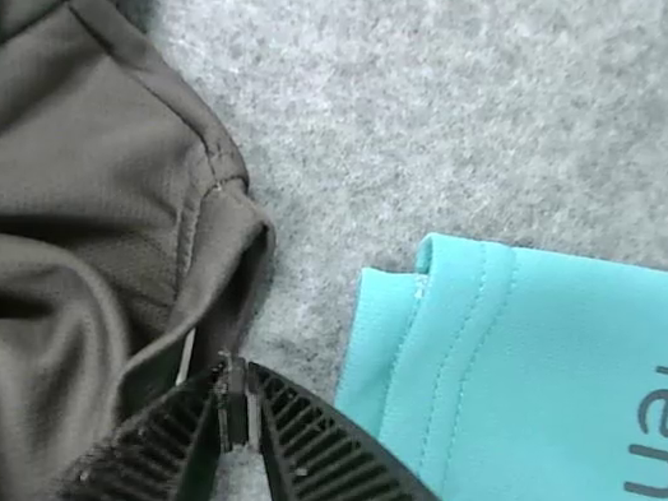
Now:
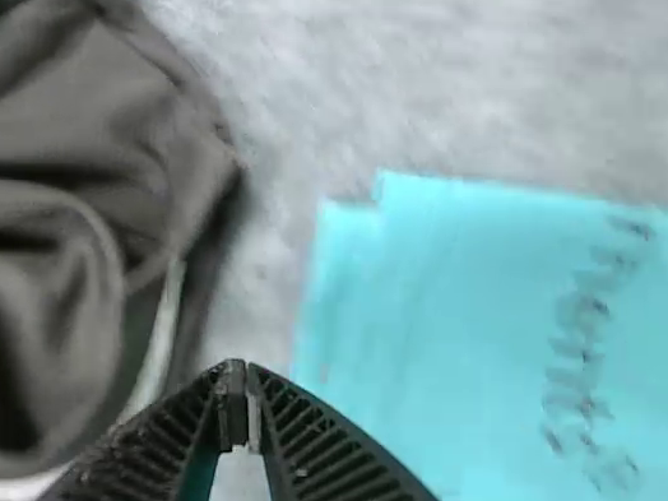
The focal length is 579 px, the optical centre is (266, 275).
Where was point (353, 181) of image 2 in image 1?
[394, 247]
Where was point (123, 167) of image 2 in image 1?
[129, 222]
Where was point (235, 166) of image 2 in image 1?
[257, 221]
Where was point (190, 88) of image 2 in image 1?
[208, 134]
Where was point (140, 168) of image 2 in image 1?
[150, 223]
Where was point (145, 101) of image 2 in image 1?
[159, 147]
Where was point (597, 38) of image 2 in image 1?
[660, 93]
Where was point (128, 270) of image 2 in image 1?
[131, 340]
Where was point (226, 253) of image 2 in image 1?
[243, 321]
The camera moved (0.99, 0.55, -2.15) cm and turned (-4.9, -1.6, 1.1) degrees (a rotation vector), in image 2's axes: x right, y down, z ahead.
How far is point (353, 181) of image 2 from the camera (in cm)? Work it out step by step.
Match in image 1: (394, 247)
Lens distortion: small
Corrected for the turn = (394, 247) rotated by (4.9, 1.6, -1.1) degrees = (411, 194)
Parallax in x = 411 - 353 = 58 px
Pixels from centre = 411 - 266 = 145 px
Depth = (focal length × move right - pixels from centre × move ahead) / parallax = (579 × 0.99 - 145 × (-2.15)) / 58 = (573.21 - (-311.75)) / 58 = 884.96 / 58 = 15.3 cm
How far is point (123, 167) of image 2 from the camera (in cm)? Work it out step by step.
Match in image 1: (129, 222)
Lens distortion: small
Corrected for the turn = (129, 222) rotated by (4.9, 1.6, -1.1) degrees = (143, 175)
Parallax in x = 143 - 123 = 20 px
Pixels from centre = 143 - 266 = -123 px
Depth = (focal length × move right - pixels from centre × move ahead) / parallax = (579 × 0.99 - (-123) × (-2.15)) / 20 = (573.21 - 264.45) / 20 = 308.76 / 20 = 15.4 cm
